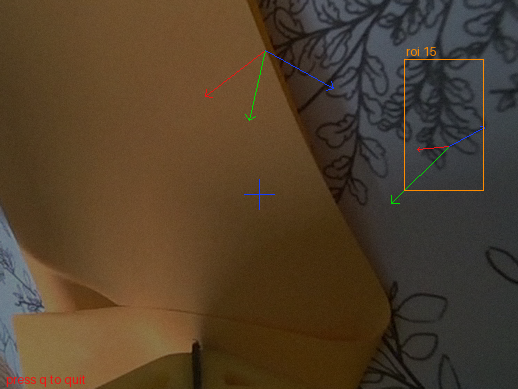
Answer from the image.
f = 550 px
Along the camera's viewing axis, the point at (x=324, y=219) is 2.7 inches out.
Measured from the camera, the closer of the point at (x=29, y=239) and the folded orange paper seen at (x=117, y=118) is the folded orange paper seen at (x=117, y=118).
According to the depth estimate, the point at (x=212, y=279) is 3.4 inches from the camera.
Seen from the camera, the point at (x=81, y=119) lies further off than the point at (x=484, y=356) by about 1.3 inches.
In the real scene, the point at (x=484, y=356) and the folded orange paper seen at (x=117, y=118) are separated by 2.4 inches, point to point.
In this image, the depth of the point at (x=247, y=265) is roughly 3.1 inches.
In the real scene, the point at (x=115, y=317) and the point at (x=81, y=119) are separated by 1.6 inches, point to point.
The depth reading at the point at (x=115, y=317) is 4.3 inches.
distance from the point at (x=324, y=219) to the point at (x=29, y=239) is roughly 3.5 inches
